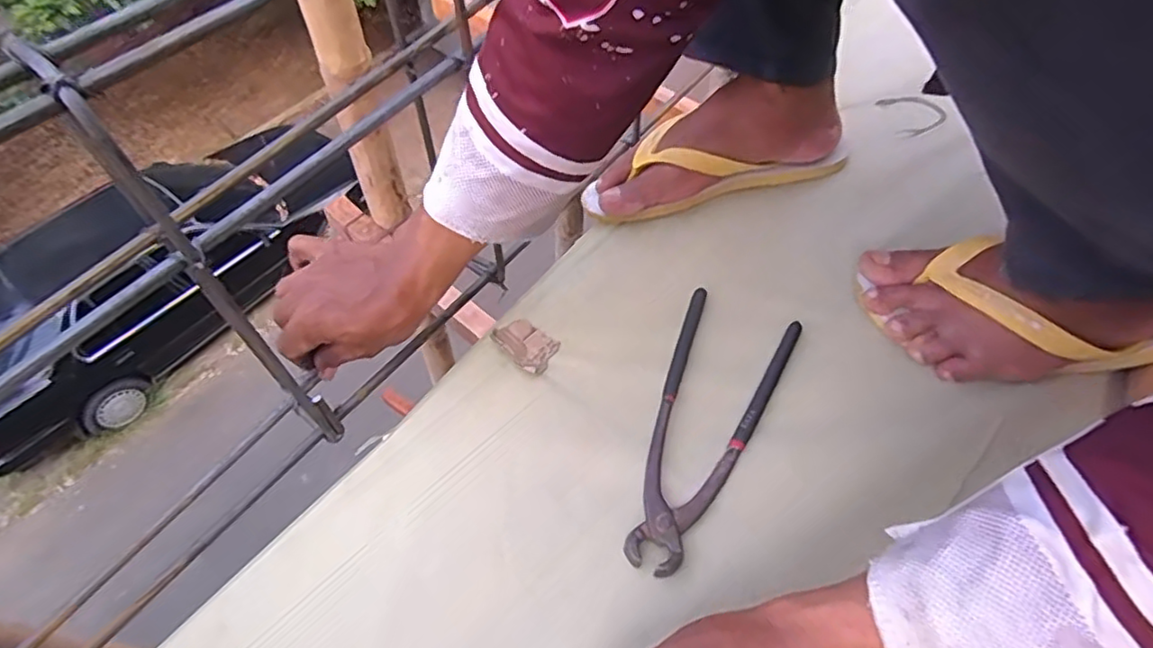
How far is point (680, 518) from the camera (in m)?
0.426
